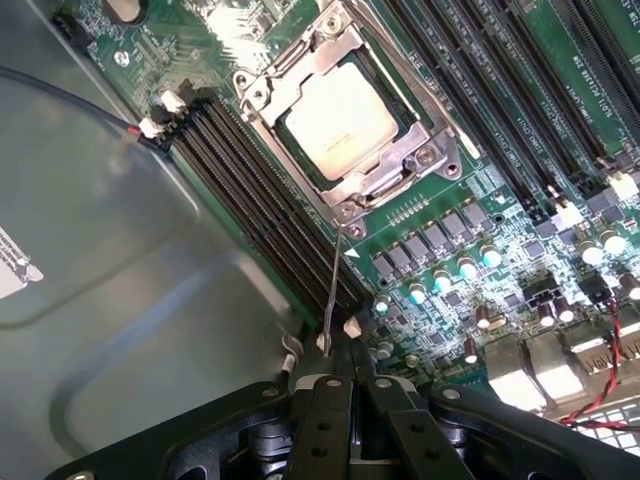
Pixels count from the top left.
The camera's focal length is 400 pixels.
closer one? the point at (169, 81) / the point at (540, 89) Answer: The point at (540, 89).
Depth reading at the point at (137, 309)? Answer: ~16.4 cm.
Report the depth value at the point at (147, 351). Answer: ~15.8 cm.
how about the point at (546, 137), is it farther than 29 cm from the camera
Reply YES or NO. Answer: NO.
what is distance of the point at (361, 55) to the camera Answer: ~16.9 cm.
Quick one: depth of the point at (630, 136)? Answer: ~15.7 cm.
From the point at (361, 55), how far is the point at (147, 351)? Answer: ~15.3 cm.
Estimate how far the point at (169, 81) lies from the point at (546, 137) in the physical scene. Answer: ~18.4 cm.
